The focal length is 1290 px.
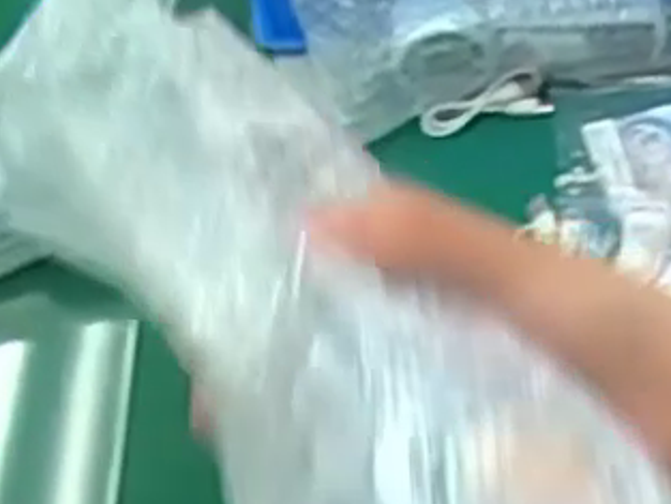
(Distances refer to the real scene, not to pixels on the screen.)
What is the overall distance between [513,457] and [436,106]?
0.519 m

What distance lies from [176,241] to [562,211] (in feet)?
1.431

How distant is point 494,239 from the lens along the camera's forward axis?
29.5 cm

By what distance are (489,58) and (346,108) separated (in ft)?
0.275

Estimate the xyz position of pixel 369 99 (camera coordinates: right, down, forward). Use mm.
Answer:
(19, -83, 717)

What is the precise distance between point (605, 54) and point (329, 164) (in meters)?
0.457

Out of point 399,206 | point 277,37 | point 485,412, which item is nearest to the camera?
point 485,412

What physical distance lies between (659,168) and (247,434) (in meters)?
0.483

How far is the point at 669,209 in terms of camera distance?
655mm

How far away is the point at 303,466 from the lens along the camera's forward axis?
23.1 cm

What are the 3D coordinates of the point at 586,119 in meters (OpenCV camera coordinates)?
(0.141, -0.075, 0.724)

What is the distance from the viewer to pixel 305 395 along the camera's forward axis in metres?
0.234

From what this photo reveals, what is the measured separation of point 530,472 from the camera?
223 millimetres

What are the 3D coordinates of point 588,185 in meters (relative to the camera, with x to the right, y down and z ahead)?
(0.132, -0.035, 0.668)

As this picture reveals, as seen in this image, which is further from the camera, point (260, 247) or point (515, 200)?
point (515, 200)

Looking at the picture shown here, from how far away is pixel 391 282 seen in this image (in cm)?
25.4

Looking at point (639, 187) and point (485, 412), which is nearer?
point (485, 412)

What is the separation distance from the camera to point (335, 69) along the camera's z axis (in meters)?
0.725

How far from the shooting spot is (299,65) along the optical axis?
2.562 feet

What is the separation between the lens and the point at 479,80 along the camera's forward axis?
2.372 feet

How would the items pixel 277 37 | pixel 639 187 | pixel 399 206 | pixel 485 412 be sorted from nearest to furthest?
pixel 485 412 < pixel 399 206 < pixel 639 187 < pixel 277 37

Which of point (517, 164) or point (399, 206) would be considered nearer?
point (399, 206)

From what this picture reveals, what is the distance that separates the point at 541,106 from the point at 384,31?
0.098 metres
